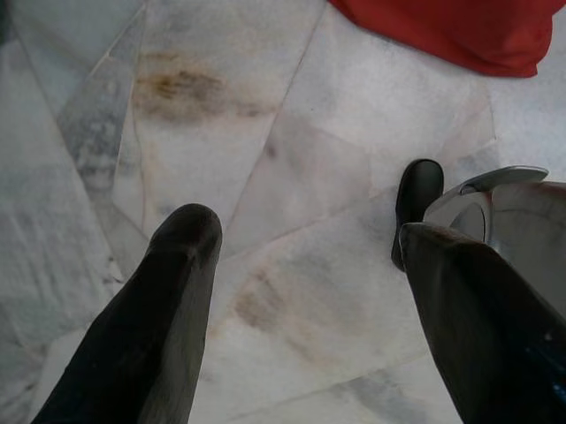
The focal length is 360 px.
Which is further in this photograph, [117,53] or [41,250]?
[41,250]

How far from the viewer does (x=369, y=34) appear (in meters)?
0.565

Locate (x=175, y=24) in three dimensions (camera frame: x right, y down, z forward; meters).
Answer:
(-0.181, -0.311, 0.594)

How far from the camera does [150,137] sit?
0.633 metres

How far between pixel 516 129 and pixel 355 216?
0.949ft

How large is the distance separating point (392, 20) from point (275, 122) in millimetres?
231

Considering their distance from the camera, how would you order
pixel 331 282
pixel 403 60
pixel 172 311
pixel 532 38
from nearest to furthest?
1. pixel 172 311
2. pixel 532 38
3. pixel 403 60
4. pixel 331 282

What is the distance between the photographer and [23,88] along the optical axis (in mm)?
637

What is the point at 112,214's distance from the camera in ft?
2.195

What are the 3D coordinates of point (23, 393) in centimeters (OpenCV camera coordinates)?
(-57.6, 40.2, 79.2)

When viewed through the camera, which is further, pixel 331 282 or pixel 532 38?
pixel 331 282

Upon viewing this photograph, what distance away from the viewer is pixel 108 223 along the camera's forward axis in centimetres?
67.4

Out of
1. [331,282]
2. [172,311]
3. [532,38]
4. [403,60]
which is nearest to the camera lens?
[172,311]

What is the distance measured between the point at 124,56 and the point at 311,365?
0.650m

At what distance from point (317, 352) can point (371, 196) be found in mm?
309

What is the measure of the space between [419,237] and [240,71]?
0.568m

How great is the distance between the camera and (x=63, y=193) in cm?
67.2

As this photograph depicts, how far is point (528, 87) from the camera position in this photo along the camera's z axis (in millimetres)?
557

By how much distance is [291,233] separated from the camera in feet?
2.083

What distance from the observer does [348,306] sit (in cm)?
65.1

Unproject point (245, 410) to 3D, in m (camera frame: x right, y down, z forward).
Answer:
(-0.080, 0.403, 0.725)

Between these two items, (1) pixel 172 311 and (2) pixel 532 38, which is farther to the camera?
(2) pixel 532 38

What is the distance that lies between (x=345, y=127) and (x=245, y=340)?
434mm
